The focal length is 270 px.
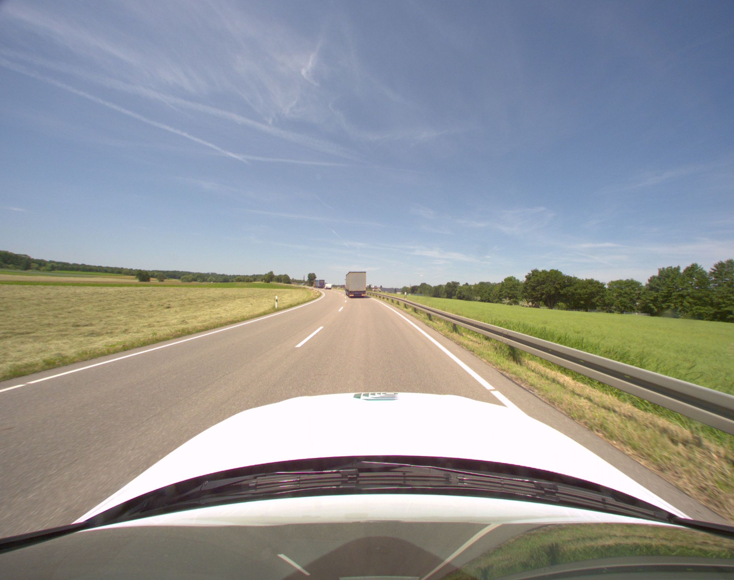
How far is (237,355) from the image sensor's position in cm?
657

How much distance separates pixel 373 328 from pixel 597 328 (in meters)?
18.8

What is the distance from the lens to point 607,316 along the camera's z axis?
3441 cm

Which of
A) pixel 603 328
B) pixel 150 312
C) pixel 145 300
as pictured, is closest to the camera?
pixel 603 328

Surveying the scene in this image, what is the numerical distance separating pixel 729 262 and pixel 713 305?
10775mm

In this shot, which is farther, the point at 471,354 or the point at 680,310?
the point at 680,310

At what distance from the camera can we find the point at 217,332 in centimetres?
1005

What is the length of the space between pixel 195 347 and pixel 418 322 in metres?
8.32

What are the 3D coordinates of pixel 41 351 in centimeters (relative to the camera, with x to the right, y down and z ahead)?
(-1386, 260, 1152)

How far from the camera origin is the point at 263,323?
12.7m

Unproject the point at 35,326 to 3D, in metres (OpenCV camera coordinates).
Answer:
(-19.90, 2.24, 16.22)

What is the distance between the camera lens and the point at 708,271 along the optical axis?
231ft

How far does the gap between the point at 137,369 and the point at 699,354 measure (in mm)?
20691

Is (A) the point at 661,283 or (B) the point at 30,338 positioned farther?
(A) the point at 661,283

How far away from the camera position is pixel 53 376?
5.06 metres

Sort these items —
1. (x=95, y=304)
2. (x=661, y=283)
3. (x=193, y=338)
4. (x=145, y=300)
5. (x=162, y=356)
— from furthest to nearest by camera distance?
1. (x=661, y=283)
2. (x=145, y=300)
3. (x=95, y=304)
4. (x=193, y=338)
5. (x=162, y=356)

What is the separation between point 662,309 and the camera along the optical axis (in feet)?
258

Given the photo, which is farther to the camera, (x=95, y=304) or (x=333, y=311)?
(x=95, y=304)

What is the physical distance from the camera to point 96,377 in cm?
499

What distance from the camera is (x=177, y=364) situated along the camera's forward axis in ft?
18.9

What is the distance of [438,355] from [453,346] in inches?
42.2

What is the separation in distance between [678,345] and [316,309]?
69.9 ft

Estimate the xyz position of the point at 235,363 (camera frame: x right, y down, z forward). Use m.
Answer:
(-2.83, 1.53, 5.70)
